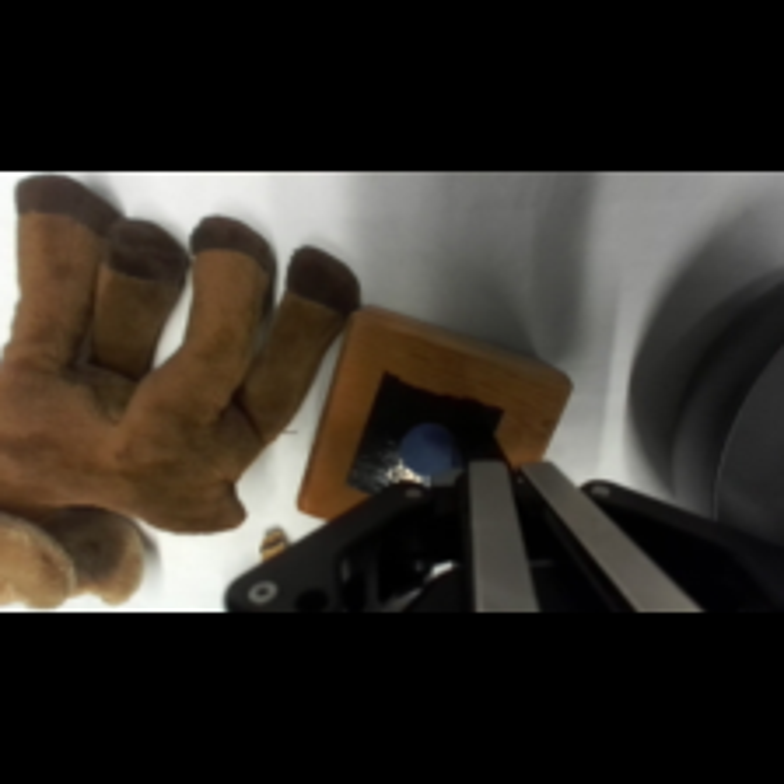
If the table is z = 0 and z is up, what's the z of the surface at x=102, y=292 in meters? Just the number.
0.022

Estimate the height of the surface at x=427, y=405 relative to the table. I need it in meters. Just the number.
0.039

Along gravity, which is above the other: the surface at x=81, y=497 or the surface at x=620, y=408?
surface at x=81, y=497

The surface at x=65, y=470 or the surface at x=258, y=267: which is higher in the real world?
surface at x=65, y=470

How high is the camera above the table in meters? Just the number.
0.200

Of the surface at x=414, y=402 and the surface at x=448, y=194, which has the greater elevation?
surface at x=414, y=402

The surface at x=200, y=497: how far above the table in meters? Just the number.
0.056

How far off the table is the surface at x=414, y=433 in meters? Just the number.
0.038

